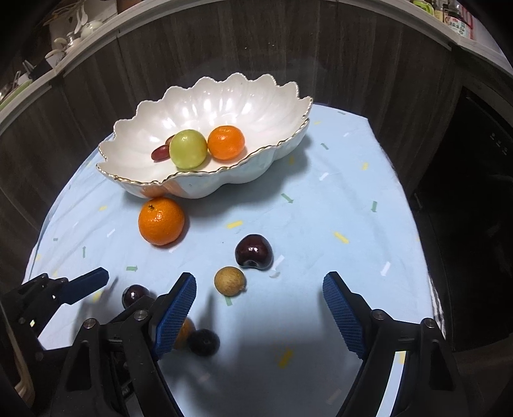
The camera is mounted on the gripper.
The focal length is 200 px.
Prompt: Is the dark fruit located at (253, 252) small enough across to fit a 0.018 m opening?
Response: No

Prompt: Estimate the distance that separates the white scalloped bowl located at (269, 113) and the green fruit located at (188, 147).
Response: roughly 0.141 m

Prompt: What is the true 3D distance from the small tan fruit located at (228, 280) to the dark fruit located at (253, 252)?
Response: Around 0.028 m, point to point.

